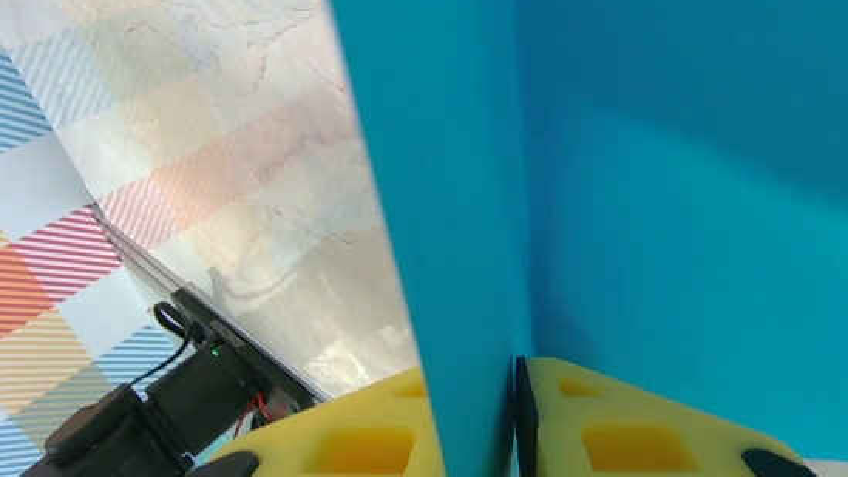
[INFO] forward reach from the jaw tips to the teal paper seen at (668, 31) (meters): 0.031
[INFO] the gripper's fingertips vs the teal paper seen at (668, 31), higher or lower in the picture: lower
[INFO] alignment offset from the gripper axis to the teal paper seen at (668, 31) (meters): right by 0.028 and up by 0.047
